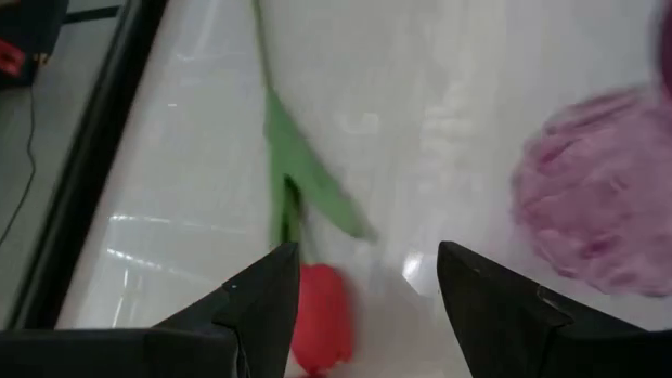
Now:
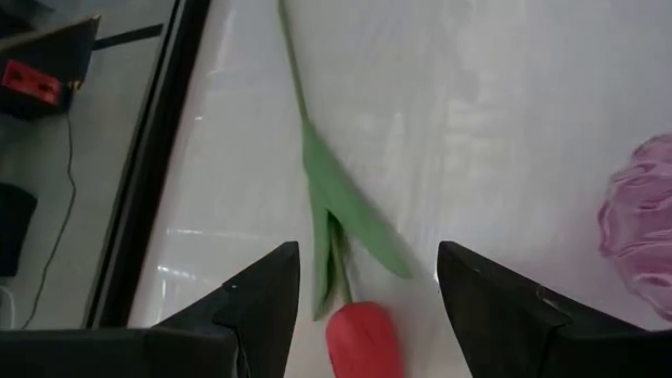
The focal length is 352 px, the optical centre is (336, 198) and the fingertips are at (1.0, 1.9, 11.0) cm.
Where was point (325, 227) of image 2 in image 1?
[282, 193]
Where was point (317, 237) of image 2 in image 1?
[273, 204]
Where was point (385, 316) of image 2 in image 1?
[337, 277]
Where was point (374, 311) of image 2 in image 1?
[327, 272]
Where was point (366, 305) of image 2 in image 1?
[320, 267]
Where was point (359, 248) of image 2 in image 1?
[315, 213]
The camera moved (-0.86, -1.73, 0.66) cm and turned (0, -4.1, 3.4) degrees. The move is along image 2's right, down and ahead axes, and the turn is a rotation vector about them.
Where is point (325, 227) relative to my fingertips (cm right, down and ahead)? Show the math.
Same point in image 1: (282, 193)
Lens distortion: small
Corrected for the turn = (282, 193) rotated by (0, 4.1, -3.4) degrees = (307, 195)
Parallax in y = 195 - 227 = -32 px
Pixels from centre = 195 - 198 = -3 px
Depth = (focal length * move down - pixels from centre * move ahead) / parallax = (352 * (-1.73) - (-3) * 0.66) / (-32) = (-608.96 - (-1.98)) / (-32) = -606.98 / (-32) = 19.0 cm
Right of the camera = (x - centre x) * depth / focal length = (325 - 336) * 19.0 / 352 = -0.6 cm
Down from the camera = (y - centre y) * depth / focal length = (227 - 198) * 19.0 / 352 = 1.6 cm
Offset = (right, down, depth) - fingertips = (-0.6, 1.6, 19.0) - (1.0, 1.9, 11.0) = (-1.6, -0.3, 8.0) cm
Would the fingertips close on that exact spot? no
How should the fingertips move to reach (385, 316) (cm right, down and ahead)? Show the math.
Same point in image 1: (337, 277)
Lens distortion: small
Corrected for the turn = (337, 277) rotated by (0, 4.1, -3.4) degrees = (367, 276)
Parallax in y = 276 - 316 = -40 px
Pixels from centre = 276 - 198 = 78 px
Depth = (focal length * move down - pixels from centre * move ahead) / parallax = (352 * (-1.73) - 78 * 0.66) / (-40) = (-608.96 - 51.48) / (-40) = -660.44 / (-40) = 16.5 cm
Right of the camera = (x - centre x) * depth / focal length = (385 - 336) * 16.5 / 352 = 2.3 cm
Down from the camera = (y - centre y) * depth / focal length = (316 - 198) * 16.5 / 352 = 5.5 cm
Offset = (right, down, depth) - fingertips = (2.3, 5.5, 16.5) - (1.0, 1.9, 11.0) = (1.3, 3.6, 5.5) cm
Would the fingertips close on that exact spot? no
